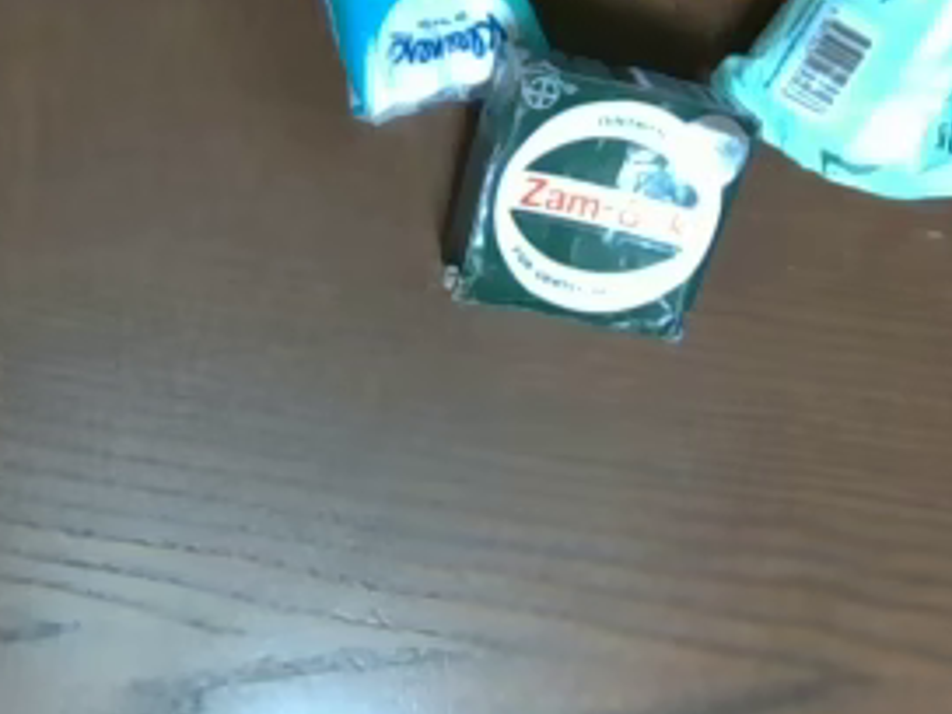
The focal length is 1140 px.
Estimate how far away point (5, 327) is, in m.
0.295
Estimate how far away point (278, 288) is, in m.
0.304
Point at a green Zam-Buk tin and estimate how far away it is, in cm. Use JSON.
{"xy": [610, 148], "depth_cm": 27.5}
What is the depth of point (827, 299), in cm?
32.3
